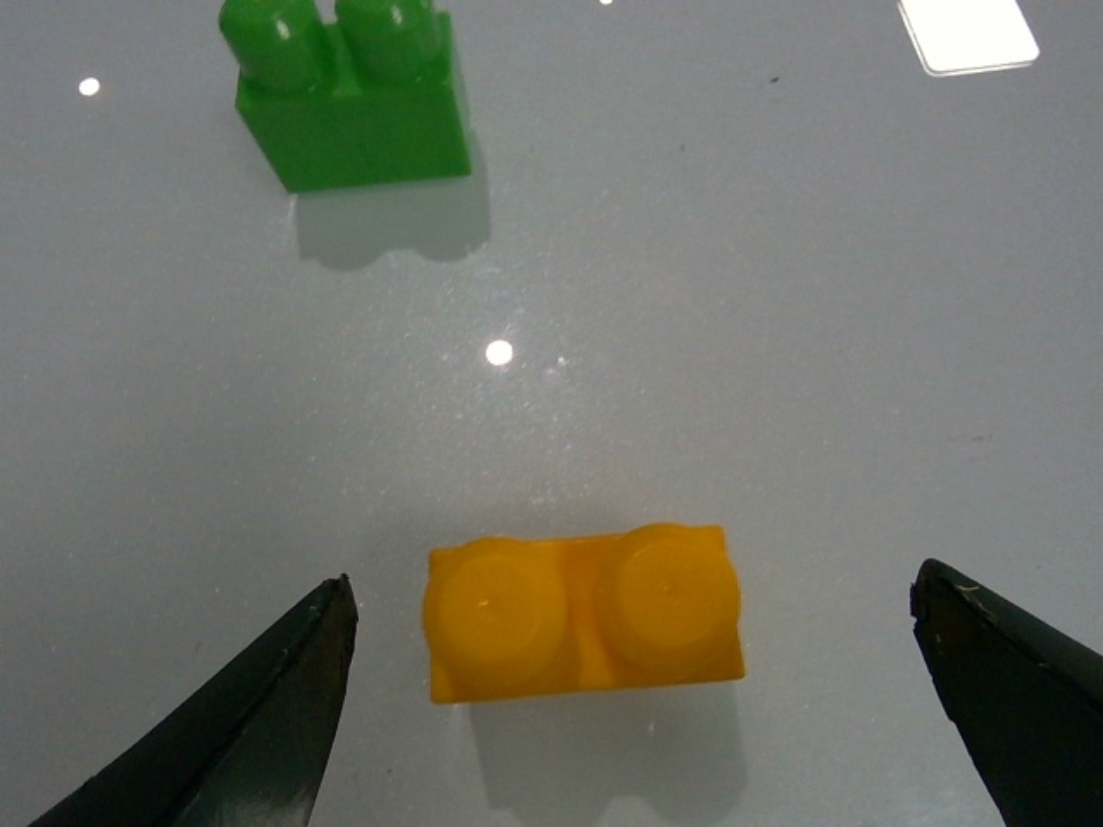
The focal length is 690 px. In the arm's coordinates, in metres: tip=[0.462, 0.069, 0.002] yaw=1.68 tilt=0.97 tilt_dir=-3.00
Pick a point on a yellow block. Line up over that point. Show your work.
Yellow block: pixel (586, 614)
Going straight down, the gripper lands at: (601, 609)
Offset right in the image ≈ -0.002 m
Offset up in the image ≈ 0.000 m
Image right, in the arm's axes = (cos(yaw), sin(yaw)) = (cos(1.68), sin(1.68)) = (-0.109, 0.994)
Image up, in the arm's axes = (-sin(yaw), cos(yaw)) = (-0.994, -0.109)
Move = offset right * image right + offset up * image up = -0.002 * (-0.109, 0.994) + 0.000 * (-0.994, -0.109) = (0.000, -0.002) m
Goal = tip + move = (0.462, 0.069) + (0.000, -0.002) = (0.462, 0.067) m
Distance to move = sqrt(0.000^2 + (-0.002)^2) = 0.002 m
Already lined up (within 0.02 m)? 0.002 < 0.02, so yes
